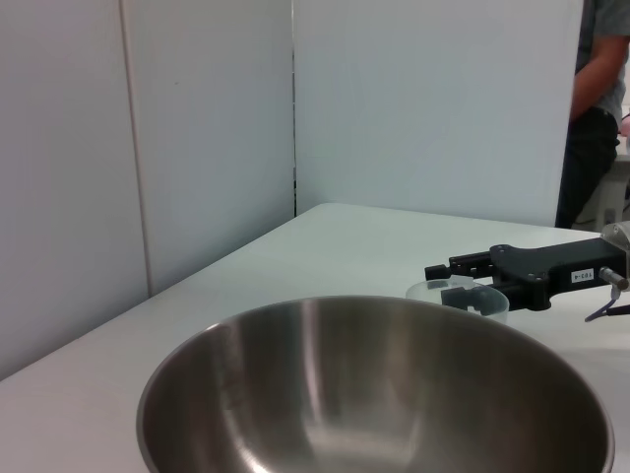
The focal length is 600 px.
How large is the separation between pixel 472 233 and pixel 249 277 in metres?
0.32

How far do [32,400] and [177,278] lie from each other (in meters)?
0.25

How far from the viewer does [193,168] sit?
2.233ft

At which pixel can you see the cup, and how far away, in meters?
(490, 304), 0.436 meters

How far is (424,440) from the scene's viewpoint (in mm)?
366

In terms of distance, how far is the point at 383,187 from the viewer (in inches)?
36.05

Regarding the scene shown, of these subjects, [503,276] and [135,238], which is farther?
[135,238]

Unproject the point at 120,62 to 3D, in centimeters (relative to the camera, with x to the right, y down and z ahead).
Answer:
(-17.2, -16.2, 55.4)

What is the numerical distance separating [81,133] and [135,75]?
0.09 meters

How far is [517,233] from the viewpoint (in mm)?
801

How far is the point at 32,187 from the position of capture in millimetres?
482

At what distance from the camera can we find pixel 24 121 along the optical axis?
1.530ft

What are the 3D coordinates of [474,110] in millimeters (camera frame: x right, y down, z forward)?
(229, -176, 827)

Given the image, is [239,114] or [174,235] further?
[239,114]

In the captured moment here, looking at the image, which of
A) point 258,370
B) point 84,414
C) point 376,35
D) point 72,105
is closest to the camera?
point 258,370

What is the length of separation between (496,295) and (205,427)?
230mm

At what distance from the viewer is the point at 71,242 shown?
526mm

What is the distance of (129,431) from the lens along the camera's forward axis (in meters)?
0.41

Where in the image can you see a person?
(596,109)
